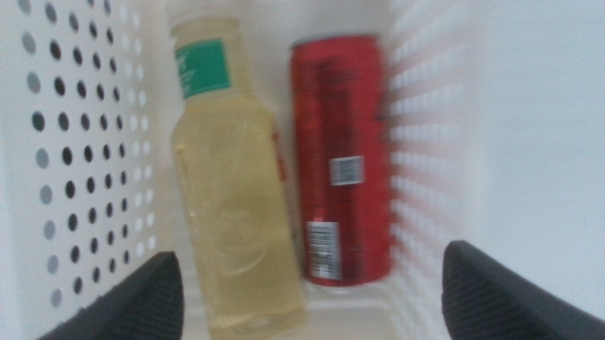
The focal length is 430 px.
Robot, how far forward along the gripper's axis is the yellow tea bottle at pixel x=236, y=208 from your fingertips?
Something like 99 millimeters.

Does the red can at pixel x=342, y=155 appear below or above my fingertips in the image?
The red can at pixel x=342, y=155 appears above the fingertips in the image.

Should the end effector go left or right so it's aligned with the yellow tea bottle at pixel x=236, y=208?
Left, that's it.

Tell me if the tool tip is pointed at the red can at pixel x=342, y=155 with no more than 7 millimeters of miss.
no

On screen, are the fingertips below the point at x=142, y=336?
No.

